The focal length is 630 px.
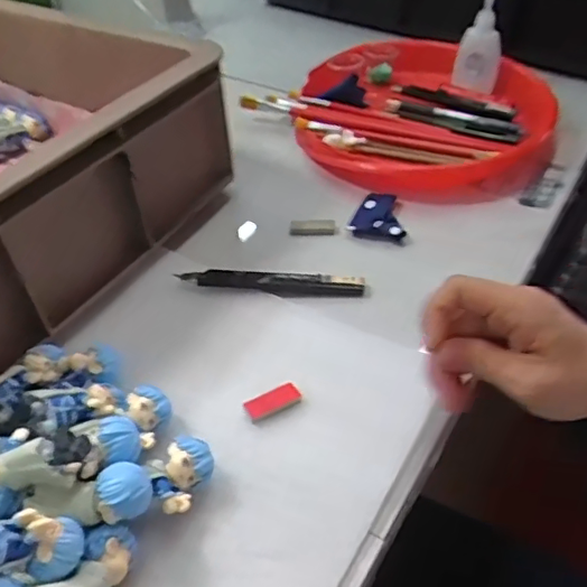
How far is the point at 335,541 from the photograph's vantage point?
328mm

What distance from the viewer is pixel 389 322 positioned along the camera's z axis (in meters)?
0.44

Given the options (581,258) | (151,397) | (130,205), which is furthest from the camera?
(581,258)

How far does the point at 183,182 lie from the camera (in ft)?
1.79

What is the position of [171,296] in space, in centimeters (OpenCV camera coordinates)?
(-8.6, 0.2, 44.4)

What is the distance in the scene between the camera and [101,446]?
12.48 inches

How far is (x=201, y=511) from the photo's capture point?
33.7cm

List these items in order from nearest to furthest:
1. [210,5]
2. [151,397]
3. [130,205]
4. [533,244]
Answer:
[151,397] → [130,205] → [533,244] → [210,5]

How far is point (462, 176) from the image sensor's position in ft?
1.76

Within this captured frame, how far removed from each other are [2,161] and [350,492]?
45.4 centimetres

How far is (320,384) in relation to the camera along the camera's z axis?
1.294 feet

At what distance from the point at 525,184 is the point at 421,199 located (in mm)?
103

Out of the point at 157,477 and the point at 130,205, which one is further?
the point at 130,205

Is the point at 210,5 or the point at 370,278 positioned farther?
the point at 210,5

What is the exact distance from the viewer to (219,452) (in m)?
0.36

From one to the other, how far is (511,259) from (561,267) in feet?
1.01

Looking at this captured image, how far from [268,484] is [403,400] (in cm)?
9.9

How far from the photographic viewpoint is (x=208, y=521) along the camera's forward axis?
0.33m

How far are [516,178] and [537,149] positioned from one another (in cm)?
3.5

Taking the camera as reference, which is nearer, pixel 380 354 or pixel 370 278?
pixel 380 354

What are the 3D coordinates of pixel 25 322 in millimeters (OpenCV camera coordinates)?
(-167, 18, 390)

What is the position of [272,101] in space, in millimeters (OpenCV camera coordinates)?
(-20, -189, 614)

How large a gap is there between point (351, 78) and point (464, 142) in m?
0.15
